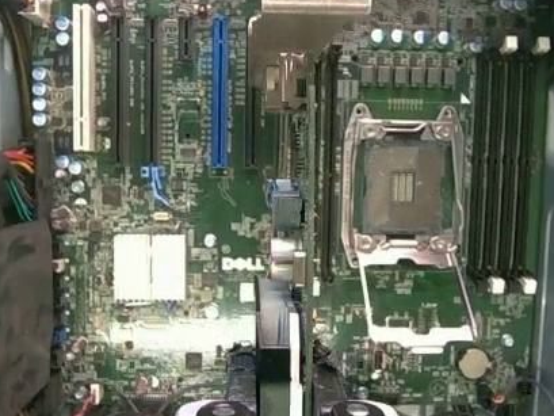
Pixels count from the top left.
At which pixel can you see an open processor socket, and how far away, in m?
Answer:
x=402, y=193, 0.34 metres
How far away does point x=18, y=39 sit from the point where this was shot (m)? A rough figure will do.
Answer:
~0.30 metres
